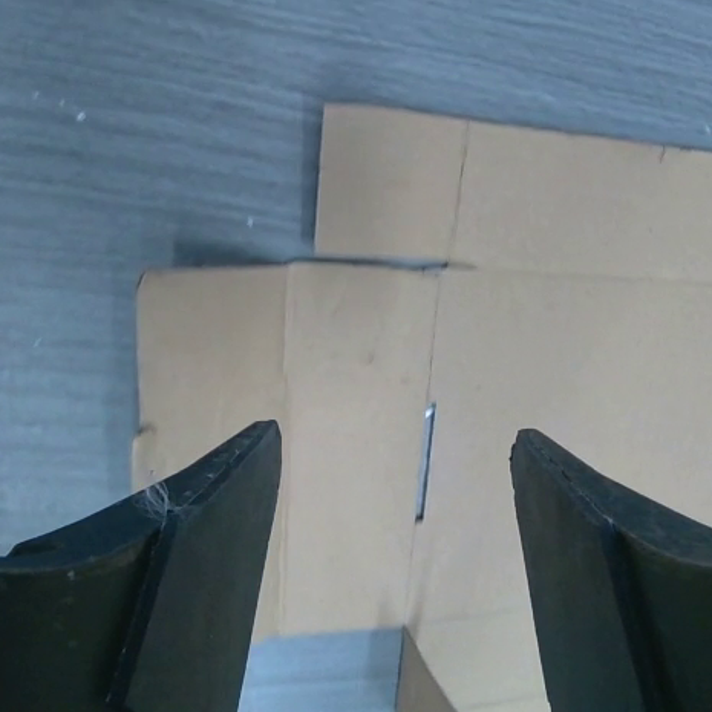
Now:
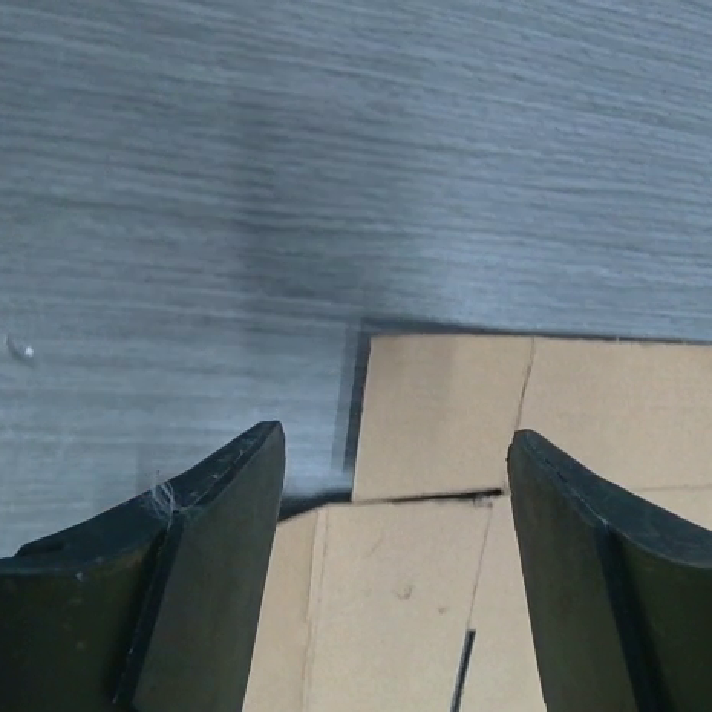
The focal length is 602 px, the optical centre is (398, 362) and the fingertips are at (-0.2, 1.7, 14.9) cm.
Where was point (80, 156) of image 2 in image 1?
out of view
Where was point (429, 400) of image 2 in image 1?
[379, 170]
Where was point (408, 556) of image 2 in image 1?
[367, 320]
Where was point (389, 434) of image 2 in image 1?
[346, 200]
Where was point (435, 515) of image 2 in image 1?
[389, 280]
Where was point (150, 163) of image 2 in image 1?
out of view
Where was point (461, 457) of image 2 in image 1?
[410, 224]
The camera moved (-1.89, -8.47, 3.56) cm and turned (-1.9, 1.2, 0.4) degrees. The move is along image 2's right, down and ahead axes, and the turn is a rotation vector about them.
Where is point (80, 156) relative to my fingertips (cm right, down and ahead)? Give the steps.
Match in image 1: out of view, so can't triangulate
Depth by eye ~ 15.0 cm
Right of the camera = (x - centre x) * depth / focal length = (80 - 398) * 15.0 / 602 = -7.9 cm
Down from the camera = (y - centre y) * depth / focal length = (156 - 362) * 15.0 / 602 = -5.1 cm
Offset = (right, down, depth) - fingertips = (-7.9, -5.1, 15.0) - (-0.2, 1.7, 14.9) = (-7.7, -6.8, 0.1) cm
Would closing now pinch that exact spot? no
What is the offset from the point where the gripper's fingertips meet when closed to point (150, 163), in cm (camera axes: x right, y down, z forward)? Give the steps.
Match in image 1: out of view, so can't triangulate
Depth by eye ~ 15.5 cm
Right of the camera = (x - centre x) * depth / focal length = (150 - 398) * 15.5 / 602 = -6.4 cm
Down from the camera = (y - centre y) * depth / focal length = (163 - 362) * 15.5 / 602 = -5.1 cm
Offset = (right, down, depth) - fingertips = (-6.4, -5.1, 15.5) - (-0.2, 1.7, 14.9) = (-6.2, -6.8, 0.6) cm
Would closing now pinch that exact spot? no
